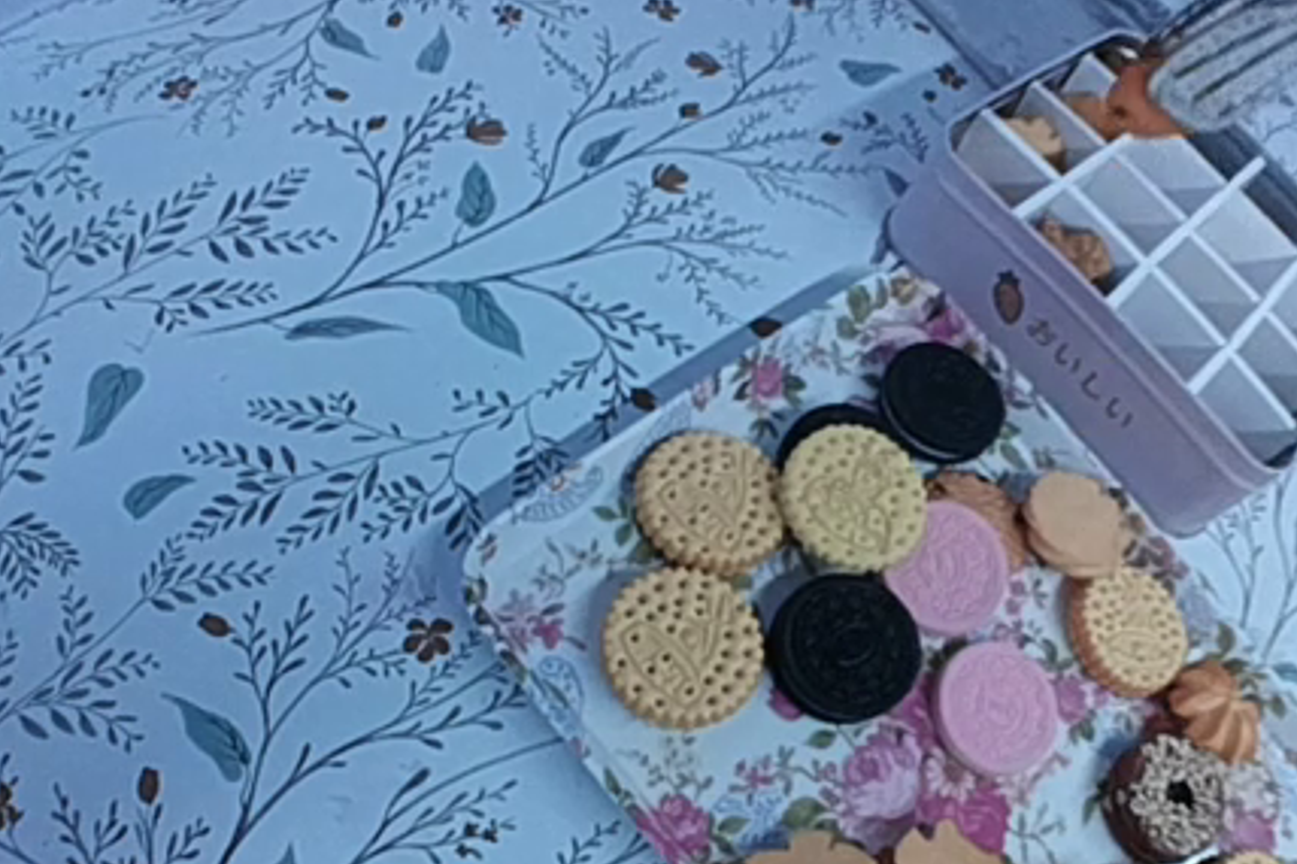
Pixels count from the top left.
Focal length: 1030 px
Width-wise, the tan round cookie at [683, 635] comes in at 0.046 m.
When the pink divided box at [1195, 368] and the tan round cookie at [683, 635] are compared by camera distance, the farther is the pink divided box.
